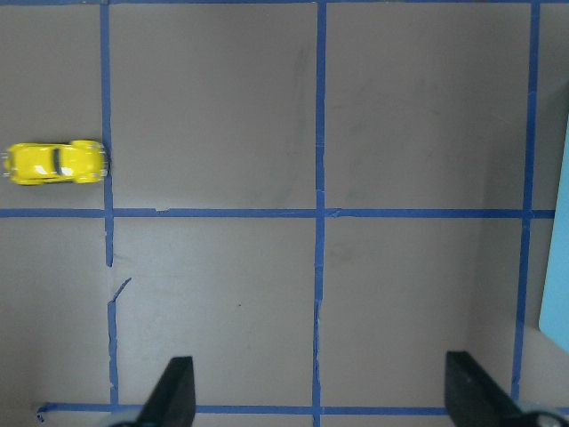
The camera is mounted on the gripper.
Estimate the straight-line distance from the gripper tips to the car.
43.3 cm
